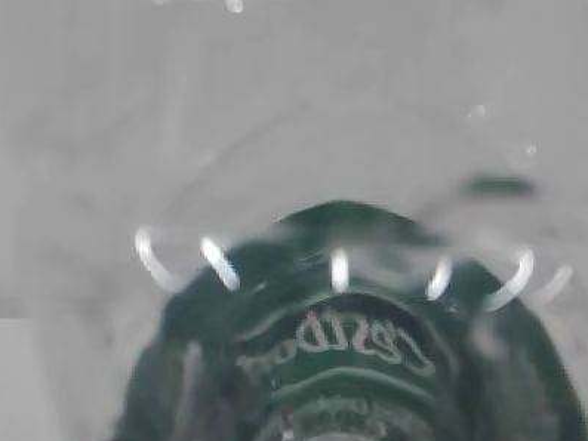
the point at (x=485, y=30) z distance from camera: 35 centimeters.
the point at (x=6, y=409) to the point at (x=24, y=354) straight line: 5 centimeters.
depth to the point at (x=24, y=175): 45 centimeters.
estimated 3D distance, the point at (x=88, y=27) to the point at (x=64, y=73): 3 centimeters.
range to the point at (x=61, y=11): 36 centimeters.
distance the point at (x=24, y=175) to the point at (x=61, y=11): 13 centimeters.
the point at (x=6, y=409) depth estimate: 40 centimeters.
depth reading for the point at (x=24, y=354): 44 centimeters.
